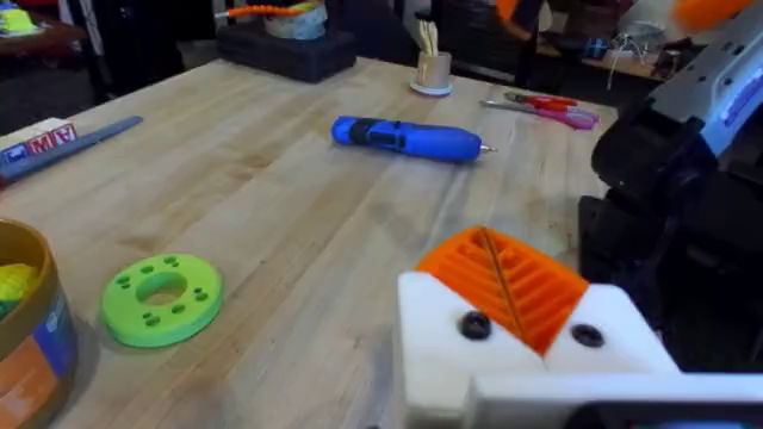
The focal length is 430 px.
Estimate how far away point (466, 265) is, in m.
0.14
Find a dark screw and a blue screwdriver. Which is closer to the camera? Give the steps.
Dark screw: at (475, 322), depth ≈ 11.3 cm
Blue screwdriver: at (444, 143), depth ≈ 57.5 cm
Compare the depths: 11.3 < 57.5
Answer: dark screw
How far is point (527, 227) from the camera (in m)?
0.49
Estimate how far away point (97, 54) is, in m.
2.46
